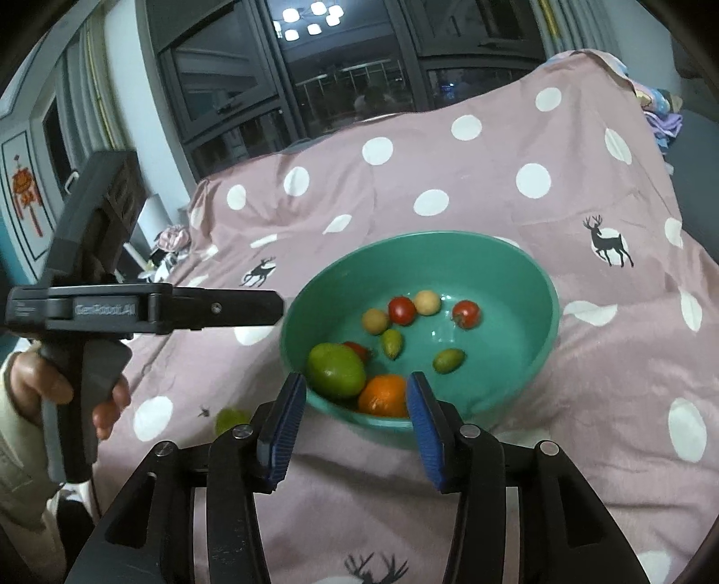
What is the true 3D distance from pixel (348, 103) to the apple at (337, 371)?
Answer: It's about 1.278 meters.
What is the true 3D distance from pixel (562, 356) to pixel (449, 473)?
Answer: It's about 0.198 meters.
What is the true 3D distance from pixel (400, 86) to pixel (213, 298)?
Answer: It's about 1.276 meters.
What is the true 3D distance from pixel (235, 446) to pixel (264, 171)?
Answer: It's about 0.689 meters.
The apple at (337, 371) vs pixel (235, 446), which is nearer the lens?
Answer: Pixel (235, 446) is closer.
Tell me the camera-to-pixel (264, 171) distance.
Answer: Depth: 0.607 meters.
